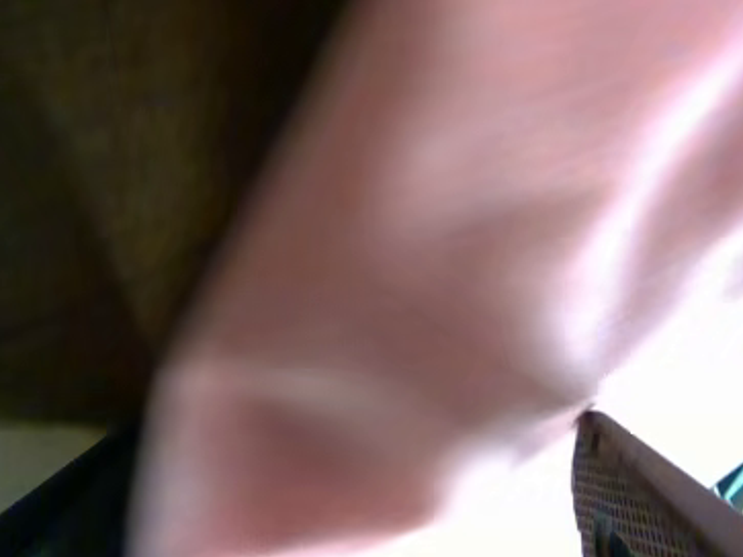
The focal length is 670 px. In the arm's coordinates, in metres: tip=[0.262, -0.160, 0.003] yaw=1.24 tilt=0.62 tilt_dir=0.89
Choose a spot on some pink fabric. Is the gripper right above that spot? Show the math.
Pink fabric: pixel (658, 134)
Spot straight below the gripper: (355, 439)
Gap right in the picture ≈ 0.048 m
Gap up in the picture ≈ 0.039 m
Picture right, in the arm's axes = (cos(yaw), sin(yaw)) = (cos(1.24), sin(1.24)) = (0.325, 0.946)
Picture up, in the arm's axes = (-sin(yaw), cos(yaw)) = (-0.946, 0.325)
Move = gap right × picture right + gap up × picture up = 0.048 × (0.325, 0.946) + 0.039 × (-0.946, 0.325) = (-0.021, 0.058) m
New position = tip + move = (0.262, -0.160) + (-0.021, 0.058) = (0.241, -0.102) m
Distance to move = √((-0.021)² + 0.058²) = 0.062 m
Lined up (within 0.02 m)? 0.062 ≥ 0.02, so no
